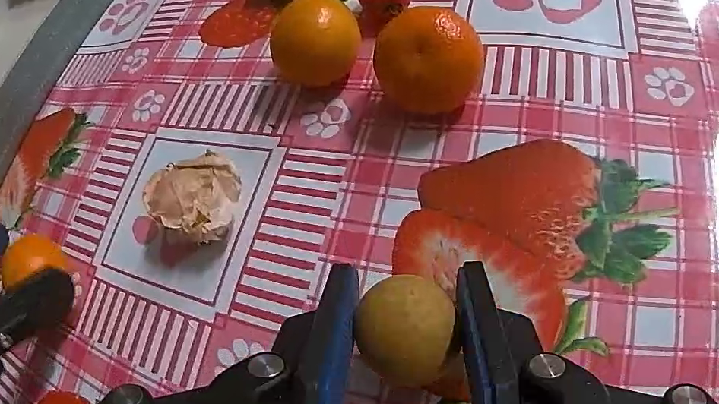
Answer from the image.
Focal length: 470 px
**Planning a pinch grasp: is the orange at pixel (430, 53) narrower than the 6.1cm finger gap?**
Yep

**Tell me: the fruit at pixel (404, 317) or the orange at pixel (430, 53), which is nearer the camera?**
The fruit, I think.

